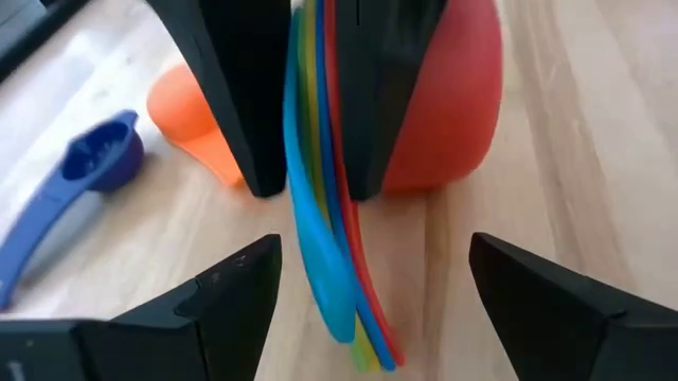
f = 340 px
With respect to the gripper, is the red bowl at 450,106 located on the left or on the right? right
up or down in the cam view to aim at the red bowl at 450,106 up
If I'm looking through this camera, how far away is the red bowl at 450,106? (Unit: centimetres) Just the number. 10.4
